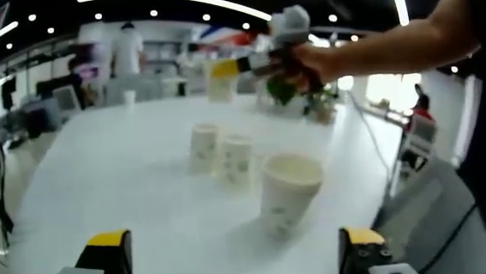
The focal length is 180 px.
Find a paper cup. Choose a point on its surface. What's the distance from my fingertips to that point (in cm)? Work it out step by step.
Where the fingertips would meet: at (225, 224), depth: about 12.4 cm
Paper cup: at (237, 146), depth: about 29.9 cm
Ahead = object depth - fingertip depth = 29.9 - 12.4 = 17.5 cm
Right of the fingertips: about 1.7 cm
Down from the fingertips: about -6.2 cm
Straight-line distance = sqrt(ahead^2 + right^2 + down^2) = sqrt(17.5^2 + 1.7^2 + (-6.2)^2) = 18.6 cm
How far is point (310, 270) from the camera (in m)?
0.17
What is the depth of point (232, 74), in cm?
29.2
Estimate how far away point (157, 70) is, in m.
4.51
